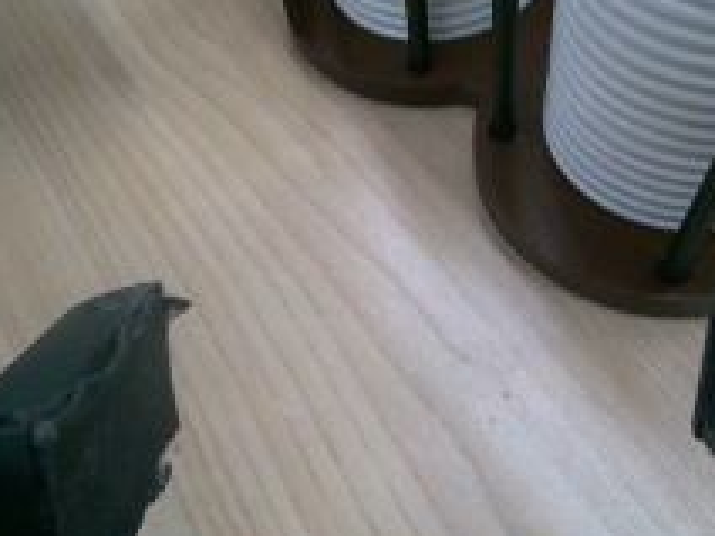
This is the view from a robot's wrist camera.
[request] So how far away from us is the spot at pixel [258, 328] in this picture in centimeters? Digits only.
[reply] 21.0
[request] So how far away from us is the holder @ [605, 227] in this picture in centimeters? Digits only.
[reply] 19.5
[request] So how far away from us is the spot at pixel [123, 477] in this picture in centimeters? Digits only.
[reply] 8.0
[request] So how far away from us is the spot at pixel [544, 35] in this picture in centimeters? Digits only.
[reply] 23.4
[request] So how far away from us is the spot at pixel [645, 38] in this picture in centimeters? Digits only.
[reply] 14.9
